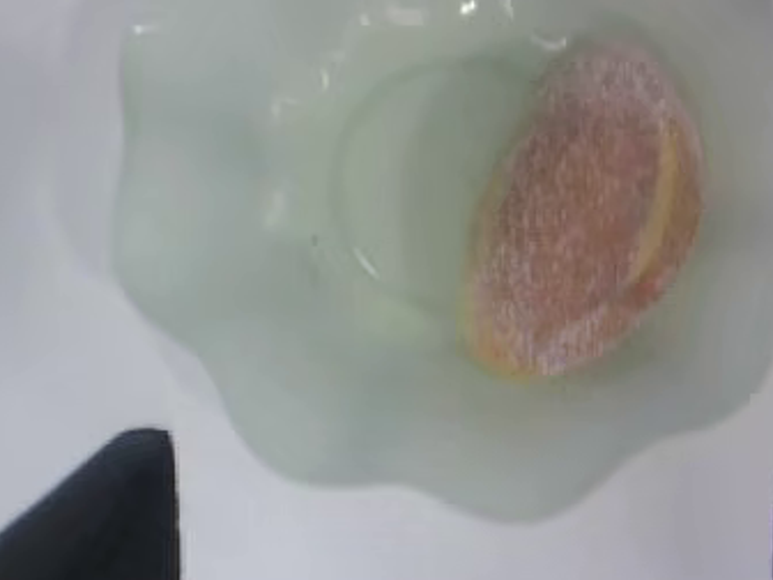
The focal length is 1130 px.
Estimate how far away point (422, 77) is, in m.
0.399
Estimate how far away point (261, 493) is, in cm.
37.8
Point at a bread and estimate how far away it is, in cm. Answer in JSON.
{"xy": [590, 210], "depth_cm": 33.2}
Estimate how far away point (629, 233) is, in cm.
33.6
